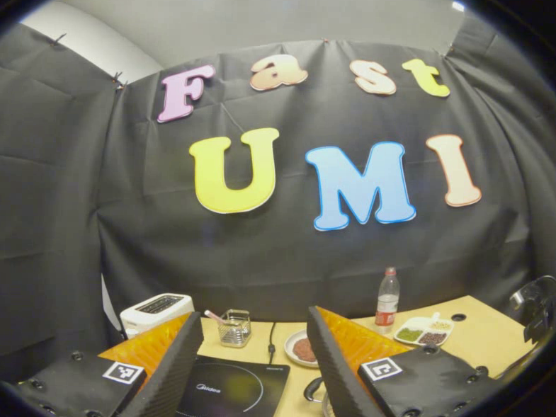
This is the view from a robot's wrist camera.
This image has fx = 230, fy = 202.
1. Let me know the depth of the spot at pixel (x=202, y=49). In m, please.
Looks like 1.838 metres.
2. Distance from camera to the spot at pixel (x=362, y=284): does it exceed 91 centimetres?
nope
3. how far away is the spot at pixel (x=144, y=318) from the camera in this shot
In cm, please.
The depth is 42.0 centimetres.
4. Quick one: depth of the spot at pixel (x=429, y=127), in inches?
That's 27.8 inches.
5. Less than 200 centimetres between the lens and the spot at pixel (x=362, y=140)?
yep
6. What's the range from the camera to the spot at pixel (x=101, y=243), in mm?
It's 778 millimetres away.
